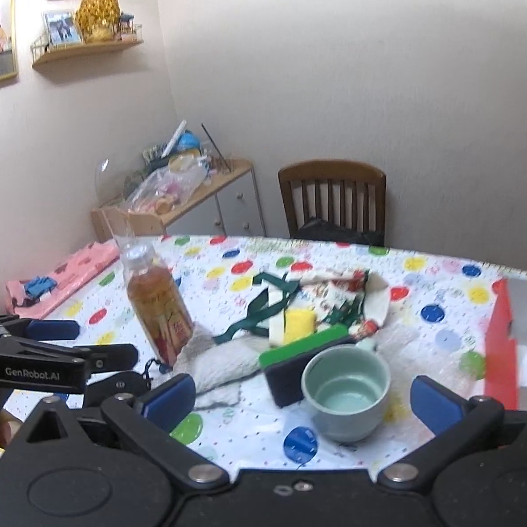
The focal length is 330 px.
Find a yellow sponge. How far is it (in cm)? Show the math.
Position in the image: (300, 320)
Opposite edges: (285, 326), (315, 327)
Span in pixels = sqrt((315 - 285)**2 + (327 - 326)**2) = 30 px
Physical span ~ 4.1 cm
Distance = focal length * physical span / span in pixels = 330 * 4.1 / 30 = 45.1 cm
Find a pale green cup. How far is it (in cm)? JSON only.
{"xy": [345, 381], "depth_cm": 36.8}
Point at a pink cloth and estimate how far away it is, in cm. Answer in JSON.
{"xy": [92, 259], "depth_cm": 78.9}
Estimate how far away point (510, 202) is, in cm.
106.2
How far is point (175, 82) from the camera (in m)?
1.179
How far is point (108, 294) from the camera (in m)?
0.667
